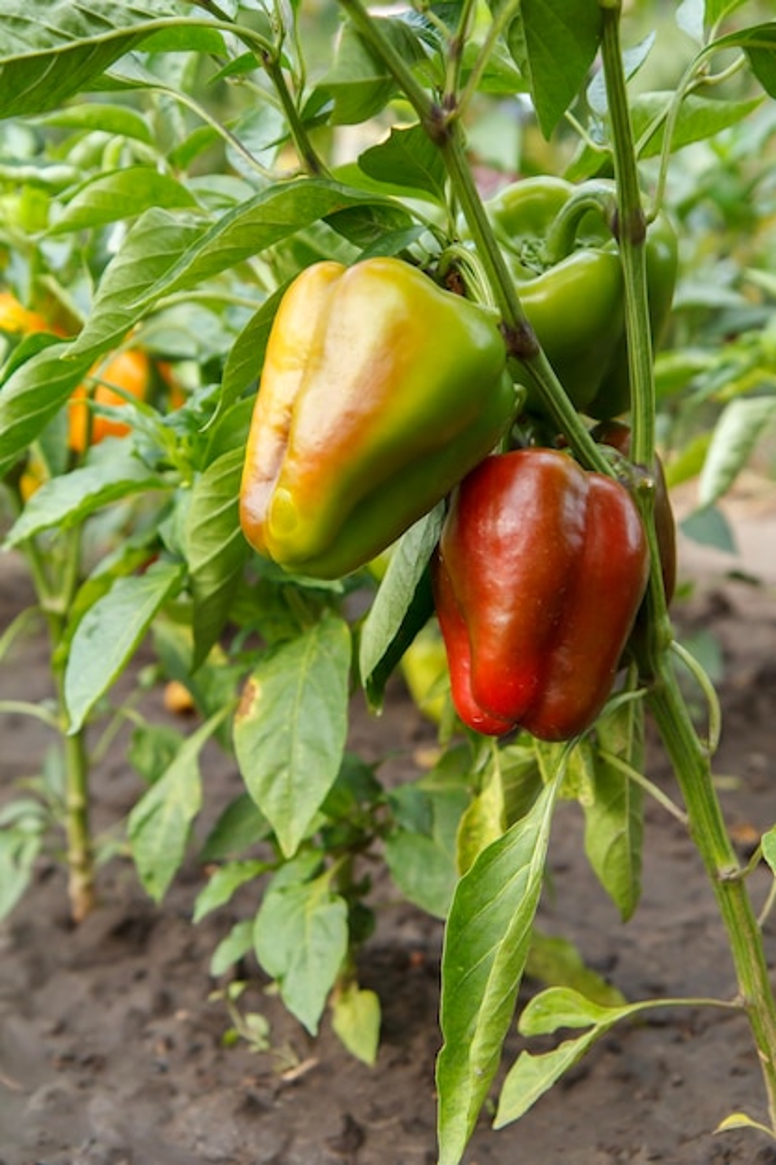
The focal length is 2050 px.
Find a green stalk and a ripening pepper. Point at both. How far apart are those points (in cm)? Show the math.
Green stalk: at (77, 739), depth ~ 103.8 cm
Ripening pepper: at (367, 412), depth ~ 61.4 cm
Difference across the image ~ 20.0 cm
Depth difference = 103.8 - 61.4 = 42.4 cm
Straight-line distance = sqrt(difference across the image**2 + depth difference**2) = sqrt(20.0**2 + 42.4**2) = 46.9 cm
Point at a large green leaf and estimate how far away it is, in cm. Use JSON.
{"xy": [486, 968], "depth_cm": 66.8}
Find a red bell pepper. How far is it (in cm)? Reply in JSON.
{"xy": [538, 590], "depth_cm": 64.7}
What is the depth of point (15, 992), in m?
1.011
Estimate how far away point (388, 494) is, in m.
0.634
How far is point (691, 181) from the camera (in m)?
1.448
